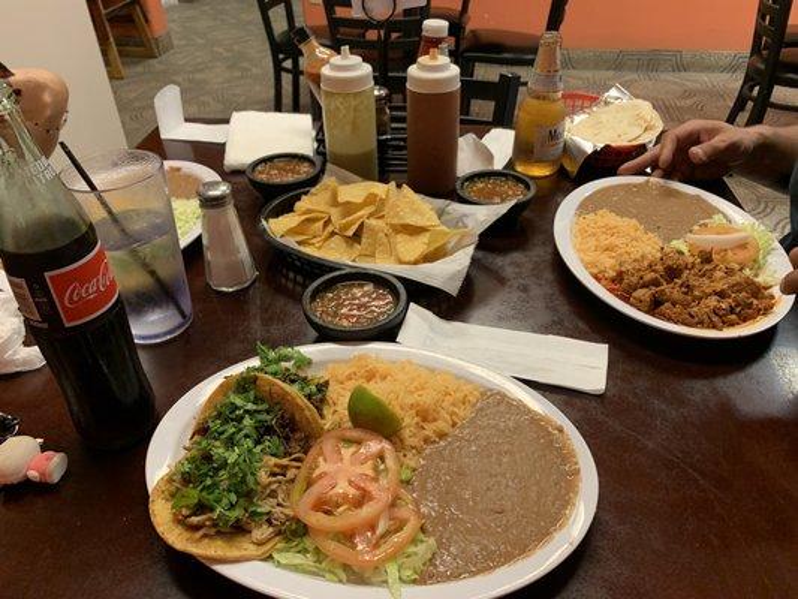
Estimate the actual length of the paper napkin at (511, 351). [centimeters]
18.6 centimeters.

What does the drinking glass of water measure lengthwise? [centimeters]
17.1 centimeters.

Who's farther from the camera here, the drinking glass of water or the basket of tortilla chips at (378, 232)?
The basket of tortilla chips.

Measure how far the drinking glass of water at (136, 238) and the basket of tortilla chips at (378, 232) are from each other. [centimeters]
23.9 centimeters.

